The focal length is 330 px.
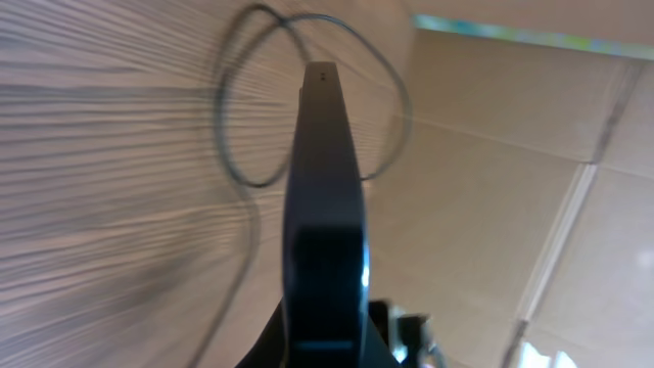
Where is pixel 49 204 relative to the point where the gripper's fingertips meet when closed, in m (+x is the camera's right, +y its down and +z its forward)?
(-0.182, -0.020, 0.120)

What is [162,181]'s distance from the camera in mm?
289

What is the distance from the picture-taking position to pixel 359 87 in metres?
0.60

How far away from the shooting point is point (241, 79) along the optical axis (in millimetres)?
336

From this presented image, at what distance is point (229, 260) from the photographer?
1.350 ft

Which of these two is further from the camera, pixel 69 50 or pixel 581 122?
pixel 581 122

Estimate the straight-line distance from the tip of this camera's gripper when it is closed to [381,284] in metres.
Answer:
0.85

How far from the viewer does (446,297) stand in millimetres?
831

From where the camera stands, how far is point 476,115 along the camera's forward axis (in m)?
0.77

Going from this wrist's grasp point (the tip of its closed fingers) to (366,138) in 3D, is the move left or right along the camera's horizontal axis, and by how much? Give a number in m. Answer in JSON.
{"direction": "right", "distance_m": 0.084}

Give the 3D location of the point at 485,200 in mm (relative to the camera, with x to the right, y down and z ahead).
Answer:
(369, 38, 773)

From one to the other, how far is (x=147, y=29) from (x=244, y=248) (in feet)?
0.92

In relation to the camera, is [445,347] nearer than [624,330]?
No

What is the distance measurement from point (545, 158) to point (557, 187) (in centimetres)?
6.7

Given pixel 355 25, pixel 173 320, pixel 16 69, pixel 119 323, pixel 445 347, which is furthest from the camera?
pixel 445 347

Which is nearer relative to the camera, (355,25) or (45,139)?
(45,139)

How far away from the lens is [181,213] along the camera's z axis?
1.048 feet

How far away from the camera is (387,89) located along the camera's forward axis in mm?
743

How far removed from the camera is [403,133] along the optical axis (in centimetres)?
84.1

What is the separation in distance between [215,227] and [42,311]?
16.2 centimetres

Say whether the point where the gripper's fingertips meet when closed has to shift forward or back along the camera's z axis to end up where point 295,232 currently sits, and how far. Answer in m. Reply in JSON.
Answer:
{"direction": "back", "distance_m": 0.040}

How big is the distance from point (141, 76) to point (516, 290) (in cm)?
83.8

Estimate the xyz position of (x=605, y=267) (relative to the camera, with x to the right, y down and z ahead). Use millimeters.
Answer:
(580, 172, 686)

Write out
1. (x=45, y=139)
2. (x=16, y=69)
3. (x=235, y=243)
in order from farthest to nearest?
(x=235, y=243), (x=45, y=139), (x=16, y=69)

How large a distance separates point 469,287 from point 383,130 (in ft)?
1.43

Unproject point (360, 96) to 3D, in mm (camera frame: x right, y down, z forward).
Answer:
(60, -164, 620)

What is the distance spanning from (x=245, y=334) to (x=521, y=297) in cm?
62.5
